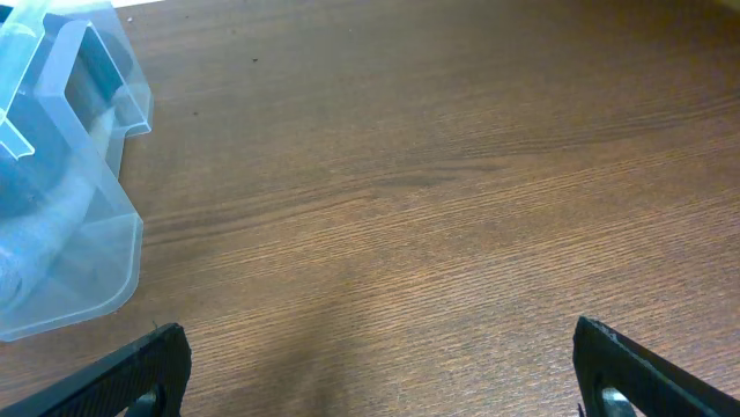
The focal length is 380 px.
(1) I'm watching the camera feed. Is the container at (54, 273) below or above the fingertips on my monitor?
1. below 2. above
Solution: 2
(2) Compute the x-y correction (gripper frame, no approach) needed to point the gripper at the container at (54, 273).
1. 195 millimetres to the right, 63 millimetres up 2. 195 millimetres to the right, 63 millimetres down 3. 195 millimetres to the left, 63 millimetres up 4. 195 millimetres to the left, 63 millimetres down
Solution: 4
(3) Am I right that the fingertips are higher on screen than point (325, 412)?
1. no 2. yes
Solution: 2
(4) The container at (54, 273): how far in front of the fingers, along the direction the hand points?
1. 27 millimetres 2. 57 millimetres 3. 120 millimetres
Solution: 3
